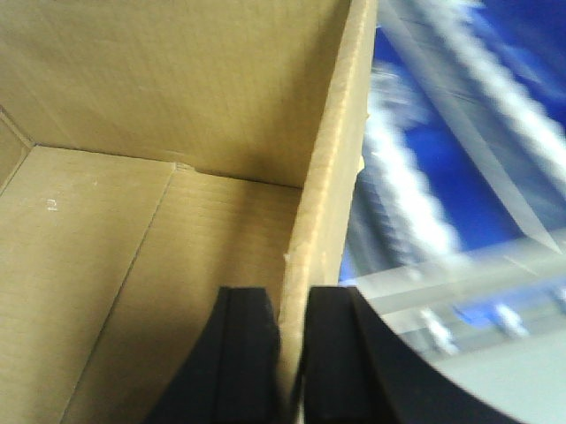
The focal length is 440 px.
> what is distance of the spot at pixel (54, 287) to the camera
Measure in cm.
about 32.1 centimeters
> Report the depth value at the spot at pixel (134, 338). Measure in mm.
about 290 millimeters
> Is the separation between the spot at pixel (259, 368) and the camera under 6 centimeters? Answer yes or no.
no
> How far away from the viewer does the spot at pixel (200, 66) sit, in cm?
about 26.2 centimeters
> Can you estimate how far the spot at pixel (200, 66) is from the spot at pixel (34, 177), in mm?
about 214 millimeters
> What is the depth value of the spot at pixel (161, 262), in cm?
about 33.0 centimeters
